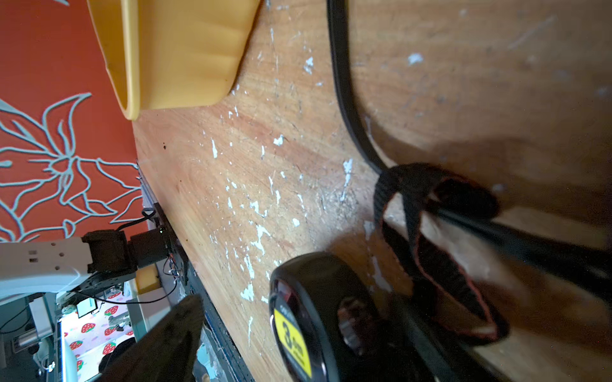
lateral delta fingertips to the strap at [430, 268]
right by 47 mm

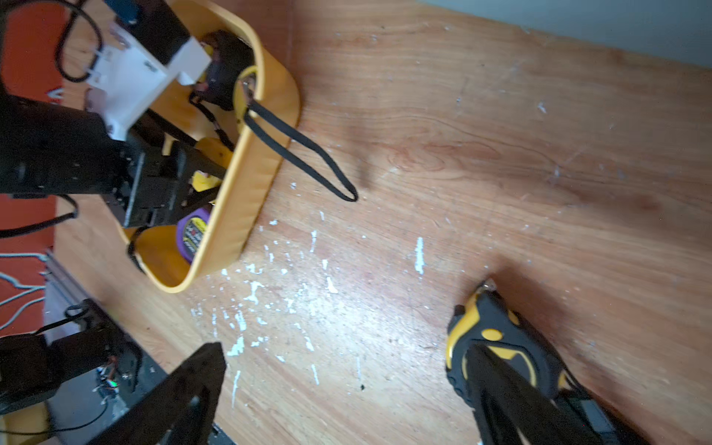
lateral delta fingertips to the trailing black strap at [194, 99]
left by 168 mm

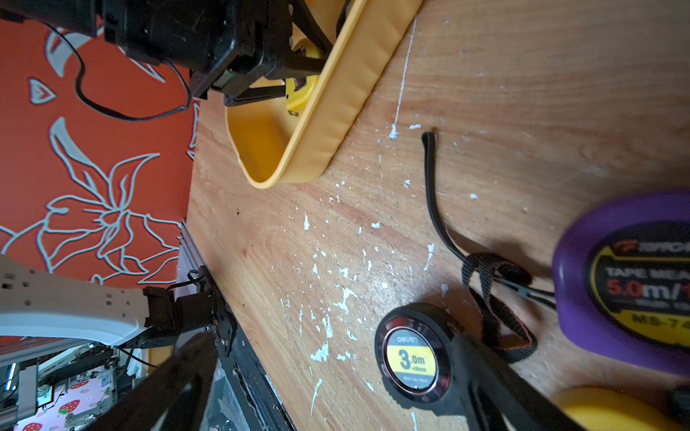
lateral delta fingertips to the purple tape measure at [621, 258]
right by 112 mm

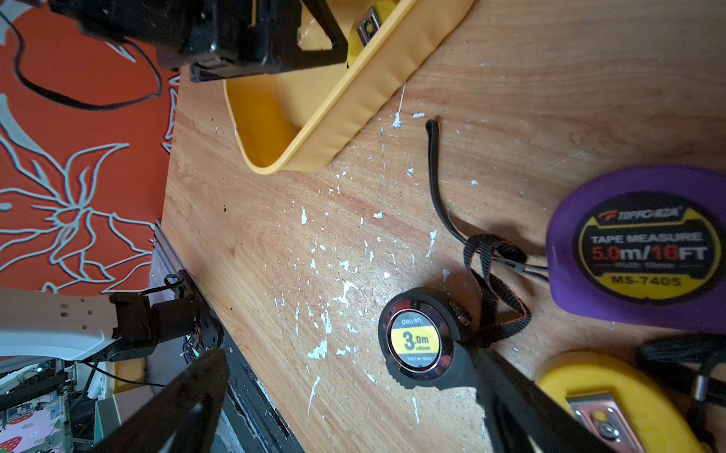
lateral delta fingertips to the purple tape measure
right by 119 mm

